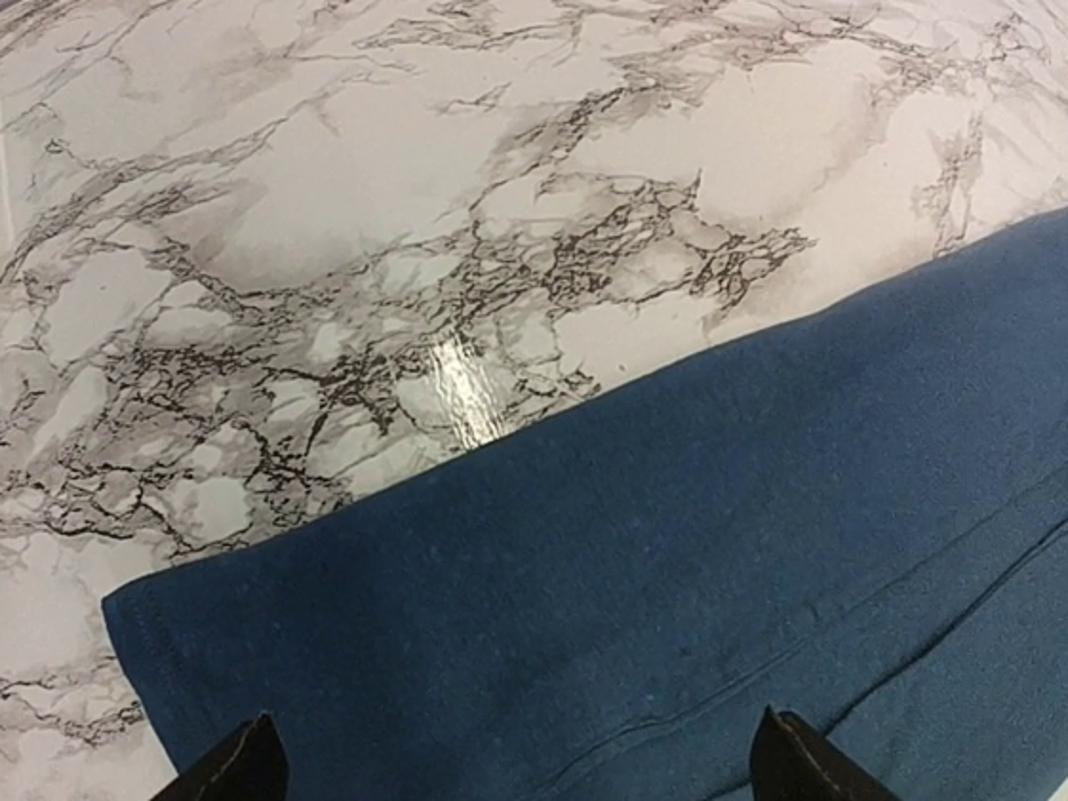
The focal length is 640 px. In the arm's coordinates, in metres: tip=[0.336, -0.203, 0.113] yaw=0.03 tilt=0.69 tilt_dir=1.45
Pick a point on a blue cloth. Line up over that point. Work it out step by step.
Blue cloth: pixel (514, 659)
Where the gripper would land: (482, 675)
Error right in the picture ≈ 0.010 m
Error up in the picture ≈ 0.006 m
Picture right, in the arm's axes = (cos(yaw), sin(yaw)) = (cos(0.03), sin(0.03)) = (1.000, 0.030)
Picture up, in the arm's axes = (-sin(yaw), cos(yaw)) = (-0.030, 1.000)
Move = error right × picture right + error up × picture up = 0.010 × (1.000, 0.030) + 0.006 × (-0.030, 1.000) = (0.010, 0.006) m
Goal = tip + move = (0.336, -0.203) + (0.010, 0.006) = (0.346, -0.197) m
Length of the move = √(0.010² + 0.006²) = 0.012 m
Lined up before moving (within 0.02 m)? 0.012 < 0.02, so yes
